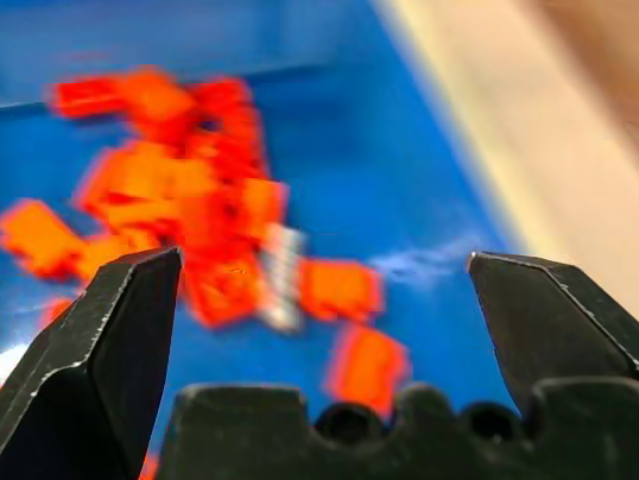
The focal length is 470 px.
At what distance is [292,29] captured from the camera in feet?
0.82

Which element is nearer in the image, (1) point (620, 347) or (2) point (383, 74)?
(1) point (620, 347)

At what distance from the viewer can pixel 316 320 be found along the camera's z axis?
21.2 centimetres

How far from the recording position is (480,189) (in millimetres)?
188

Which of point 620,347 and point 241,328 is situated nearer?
point 620,347

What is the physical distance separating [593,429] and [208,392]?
40mm

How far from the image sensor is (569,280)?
0.07m

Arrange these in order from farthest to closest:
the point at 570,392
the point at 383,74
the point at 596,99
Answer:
the point at 596,99, the point at 383,74, the point at 570,392

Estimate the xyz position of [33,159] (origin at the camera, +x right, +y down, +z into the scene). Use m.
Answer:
(-0.140, -0.040, 0.222)

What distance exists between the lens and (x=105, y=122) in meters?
0.24

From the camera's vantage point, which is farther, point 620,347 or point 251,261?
point 251,261

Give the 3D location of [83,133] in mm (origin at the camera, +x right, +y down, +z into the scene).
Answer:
(-121, -55, 235)

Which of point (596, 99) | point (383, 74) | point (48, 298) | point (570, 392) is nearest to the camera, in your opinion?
point (570, 392)

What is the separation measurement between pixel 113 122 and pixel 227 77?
0.07 metres

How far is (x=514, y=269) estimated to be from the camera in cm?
8.6

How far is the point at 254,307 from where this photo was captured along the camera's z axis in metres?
0.20

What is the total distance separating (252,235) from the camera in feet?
0.70

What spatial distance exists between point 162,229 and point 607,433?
18.6 centimetres

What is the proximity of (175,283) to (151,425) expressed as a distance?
0.100 feet

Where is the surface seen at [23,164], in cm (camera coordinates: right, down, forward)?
(-14.4, -3.7, 22.0)

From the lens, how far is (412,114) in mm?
213

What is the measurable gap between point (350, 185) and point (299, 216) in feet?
0.11

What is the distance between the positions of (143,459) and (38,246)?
15.3 cm
